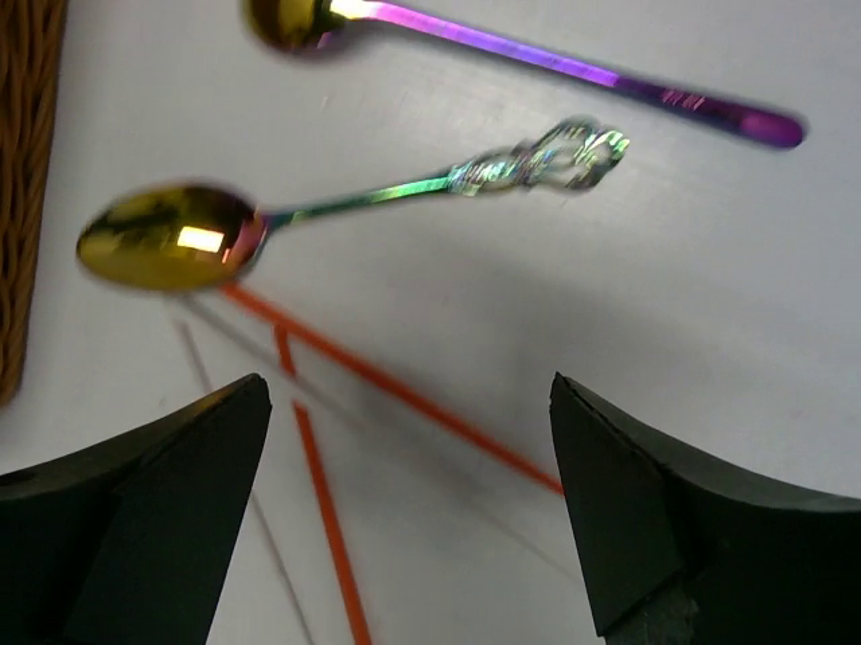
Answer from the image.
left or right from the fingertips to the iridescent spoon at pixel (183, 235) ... Left.
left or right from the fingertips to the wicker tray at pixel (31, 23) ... Left.
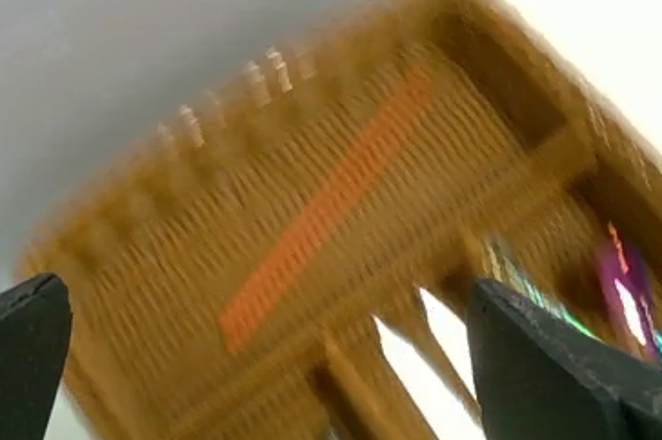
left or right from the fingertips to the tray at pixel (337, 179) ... Right.
